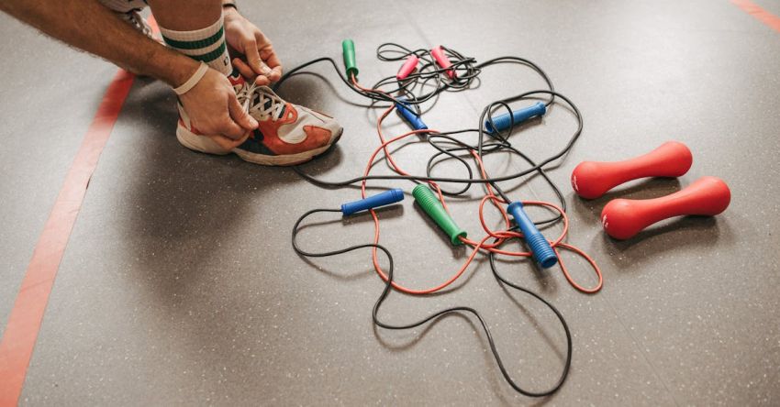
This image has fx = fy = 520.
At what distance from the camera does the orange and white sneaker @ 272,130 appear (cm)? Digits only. 89.4
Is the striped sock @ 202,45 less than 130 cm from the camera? yes
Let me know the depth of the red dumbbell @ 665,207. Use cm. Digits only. 76.1
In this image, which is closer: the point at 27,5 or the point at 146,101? point at 27,5
